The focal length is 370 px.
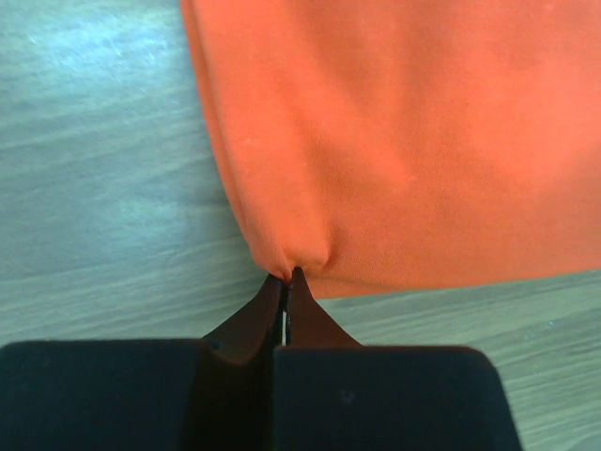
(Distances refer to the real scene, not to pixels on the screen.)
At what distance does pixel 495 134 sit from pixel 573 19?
44 millimetres

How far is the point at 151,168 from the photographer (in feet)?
0.42

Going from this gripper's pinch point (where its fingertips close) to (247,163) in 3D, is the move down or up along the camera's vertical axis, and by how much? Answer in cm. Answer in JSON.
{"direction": "up", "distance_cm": 4.2}

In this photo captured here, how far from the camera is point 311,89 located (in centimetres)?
12.3

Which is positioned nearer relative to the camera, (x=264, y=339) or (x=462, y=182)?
(x=264, y=339)

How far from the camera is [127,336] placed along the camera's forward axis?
15.5 centimetres

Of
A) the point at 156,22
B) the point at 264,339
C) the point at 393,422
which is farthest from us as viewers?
the point at 156,22

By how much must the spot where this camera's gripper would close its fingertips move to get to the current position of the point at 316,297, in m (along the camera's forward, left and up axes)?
(0.008, -0.012, -0.010)

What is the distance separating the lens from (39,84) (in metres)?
0.11

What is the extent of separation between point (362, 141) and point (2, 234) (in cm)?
13.2

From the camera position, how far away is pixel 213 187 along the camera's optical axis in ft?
0.44

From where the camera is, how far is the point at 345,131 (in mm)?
129

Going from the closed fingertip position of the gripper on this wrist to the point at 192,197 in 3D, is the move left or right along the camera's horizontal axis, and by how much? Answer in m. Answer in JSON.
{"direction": "left", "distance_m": 0.034}

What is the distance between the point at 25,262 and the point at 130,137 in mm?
64

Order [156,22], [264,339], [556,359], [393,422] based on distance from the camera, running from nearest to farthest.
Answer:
[393,422], [264,339], [156,22], [556,359]

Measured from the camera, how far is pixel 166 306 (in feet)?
0.50

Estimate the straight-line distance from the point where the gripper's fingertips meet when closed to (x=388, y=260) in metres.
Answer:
0.04

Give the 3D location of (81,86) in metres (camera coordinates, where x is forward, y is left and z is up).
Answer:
(0.114, 0.070, 0.045)

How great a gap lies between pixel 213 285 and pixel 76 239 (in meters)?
0.05

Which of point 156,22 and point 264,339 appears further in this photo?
point 156,22

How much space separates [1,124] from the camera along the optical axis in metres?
0.12

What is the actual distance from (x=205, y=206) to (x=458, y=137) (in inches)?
3.84

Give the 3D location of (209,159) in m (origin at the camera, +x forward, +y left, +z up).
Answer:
(0.130, 0.033, 0.025)

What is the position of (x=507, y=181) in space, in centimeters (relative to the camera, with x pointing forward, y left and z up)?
(14.6, -8.2, 1.9)

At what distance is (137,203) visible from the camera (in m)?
0.13

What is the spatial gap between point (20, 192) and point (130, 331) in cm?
6.7

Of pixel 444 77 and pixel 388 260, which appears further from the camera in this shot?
pixel 388 260
